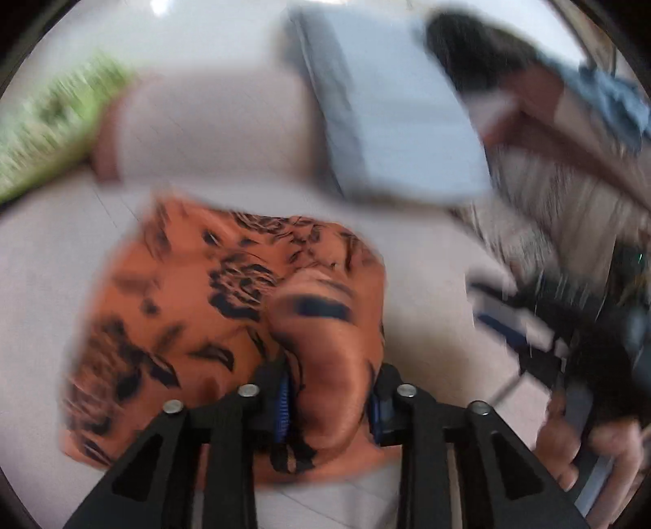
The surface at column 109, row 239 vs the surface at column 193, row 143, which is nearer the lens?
the surface at column 109, row 239
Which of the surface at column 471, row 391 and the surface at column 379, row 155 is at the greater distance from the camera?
the surface at column 379, row 155
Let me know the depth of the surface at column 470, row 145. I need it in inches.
roughly 16.1 inches
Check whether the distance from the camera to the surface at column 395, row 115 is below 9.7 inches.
no
